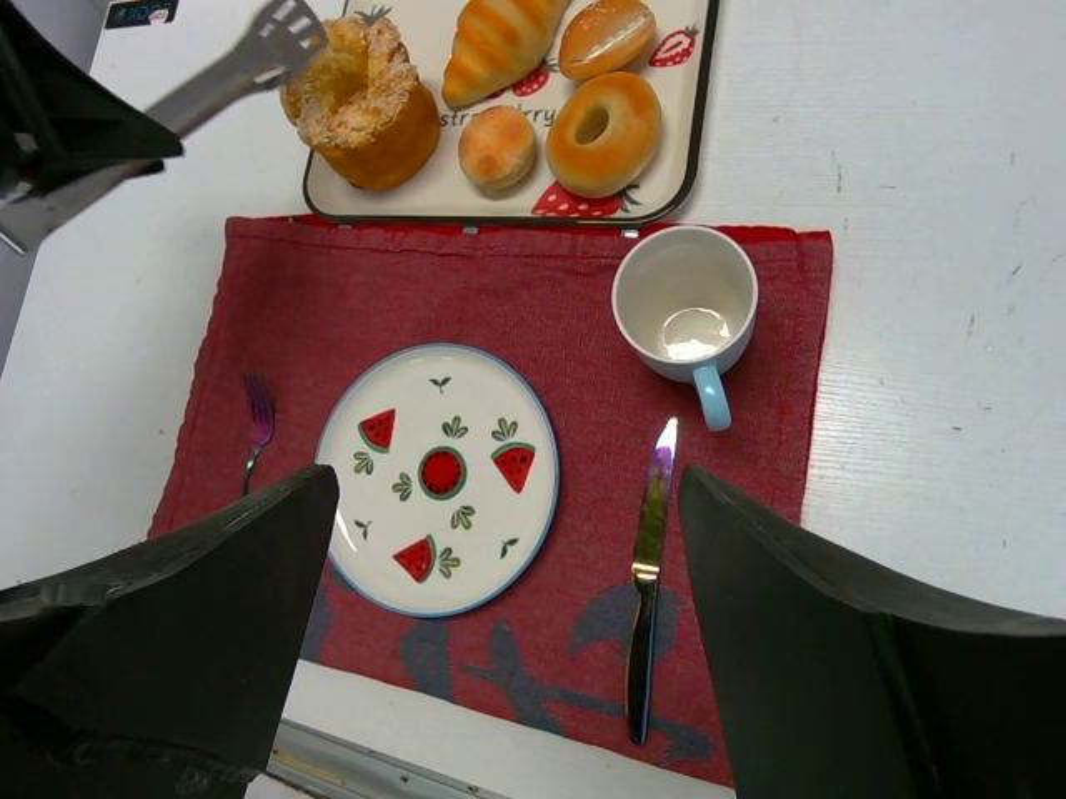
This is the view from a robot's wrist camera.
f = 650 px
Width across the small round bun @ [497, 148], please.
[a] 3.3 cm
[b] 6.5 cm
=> b
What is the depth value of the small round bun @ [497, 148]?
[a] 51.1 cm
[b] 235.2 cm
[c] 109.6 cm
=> a
